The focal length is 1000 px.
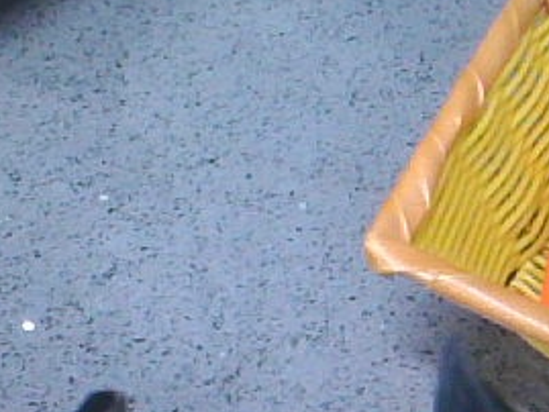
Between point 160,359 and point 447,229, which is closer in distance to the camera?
point 447,229

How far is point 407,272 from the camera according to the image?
29.1 centimetres

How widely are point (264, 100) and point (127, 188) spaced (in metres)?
0.072

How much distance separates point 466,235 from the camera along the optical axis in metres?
0.331

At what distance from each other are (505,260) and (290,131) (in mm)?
115

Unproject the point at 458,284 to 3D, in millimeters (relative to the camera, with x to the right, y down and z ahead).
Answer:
(52, 22, 286)

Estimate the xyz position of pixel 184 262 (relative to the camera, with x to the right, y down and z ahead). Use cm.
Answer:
(-3.4, 2.1, 38.3)

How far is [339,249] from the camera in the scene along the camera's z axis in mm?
383

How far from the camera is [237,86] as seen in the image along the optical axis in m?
0.441

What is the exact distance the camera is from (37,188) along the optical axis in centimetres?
41.0

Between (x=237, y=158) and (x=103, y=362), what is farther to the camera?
(x=237, y=158)

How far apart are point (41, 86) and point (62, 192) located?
2.51 inches

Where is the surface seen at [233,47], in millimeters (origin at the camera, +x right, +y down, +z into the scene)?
(-19, -72, 456)

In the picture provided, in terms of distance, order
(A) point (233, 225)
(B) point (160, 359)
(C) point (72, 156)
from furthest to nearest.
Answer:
(C) point (72, 156) → (A) point (233, 225) → (B) point (160, 359)

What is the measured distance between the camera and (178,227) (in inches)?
15.50

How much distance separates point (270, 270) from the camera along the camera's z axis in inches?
14.93

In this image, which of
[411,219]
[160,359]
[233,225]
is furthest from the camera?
[233,225]

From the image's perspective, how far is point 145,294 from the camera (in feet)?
1.230

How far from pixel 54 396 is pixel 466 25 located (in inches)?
9.69

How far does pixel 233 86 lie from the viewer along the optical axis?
0.441 meters

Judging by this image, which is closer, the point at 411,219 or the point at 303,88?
the point at 411,219

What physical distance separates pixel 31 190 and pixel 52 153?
2.1 cm

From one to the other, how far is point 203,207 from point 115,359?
2.91 inches
